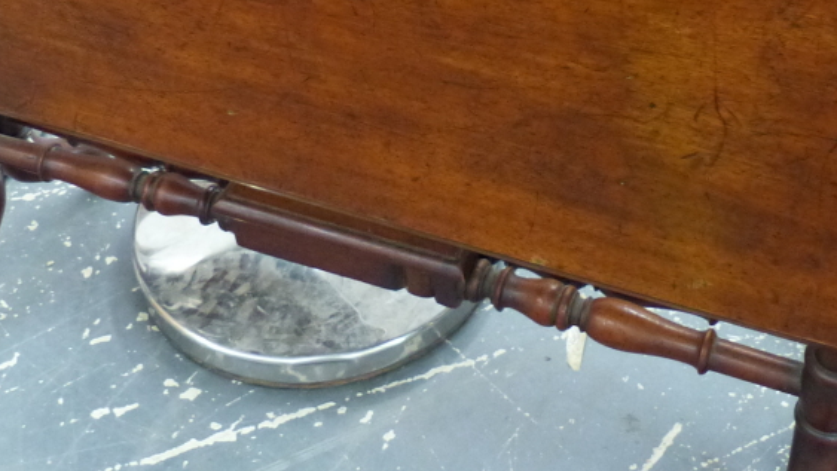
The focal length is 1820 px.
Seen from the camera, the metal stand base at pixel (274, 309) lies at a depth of 6 ft.
